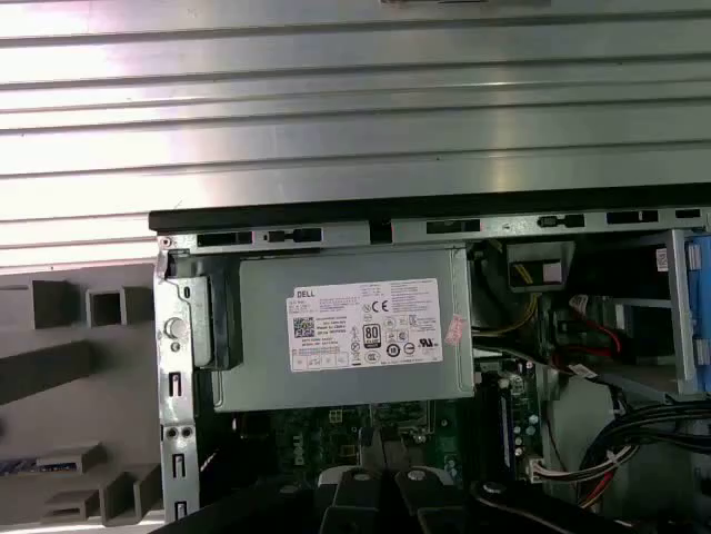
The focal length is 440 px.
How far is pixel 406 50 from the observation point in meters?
0.391

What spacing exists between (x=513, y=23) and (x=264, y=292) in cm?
34.7

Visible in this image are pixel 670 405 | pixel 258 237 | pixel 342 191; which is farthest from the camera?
pixel 342 191

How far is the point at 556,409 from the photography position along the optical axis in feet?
1.245

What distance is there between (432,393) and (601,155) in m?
0.299

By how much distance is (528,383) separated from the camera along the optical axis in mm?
368

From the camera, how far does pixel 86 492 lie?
0.356 meters

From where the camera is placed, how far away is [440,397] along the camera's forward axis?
0.225m

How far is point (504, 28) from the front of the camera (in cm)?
39.5

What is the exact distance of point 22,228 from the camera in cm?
37.8

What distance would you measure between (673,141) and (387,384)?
36.6cm

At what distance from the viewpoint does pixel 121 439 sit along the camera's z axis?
0.368 m

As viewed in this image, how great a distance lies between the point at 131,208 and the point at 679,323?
404 mm

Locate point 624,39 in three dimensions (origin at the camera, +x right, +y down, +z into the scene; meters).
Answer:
(0.246, -0.213, 0.397)

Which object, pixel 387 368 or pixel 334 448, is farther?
pixel 334 448

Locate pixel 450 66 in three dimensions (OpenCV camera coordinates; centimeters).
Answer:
(8.5, -18.5, 39.2)

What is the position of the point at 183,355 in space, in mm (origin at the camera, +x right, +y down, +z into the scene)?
(-82, 40, 209)

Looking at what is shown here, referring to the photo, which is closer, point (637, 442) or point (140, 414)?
point (637, 442)

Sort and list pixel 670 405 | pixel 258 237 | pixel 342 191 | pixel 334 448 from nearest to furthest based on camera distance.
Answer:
1. pixel 258 237
2. pixel 670 405
3. pixel 334 448
4. pixel 342 191

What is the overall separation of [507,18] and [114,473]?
1.726 ft

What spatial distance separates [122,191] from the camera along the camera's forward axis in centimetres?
38.1

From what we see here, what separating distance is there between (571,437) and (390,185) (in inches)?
10.67
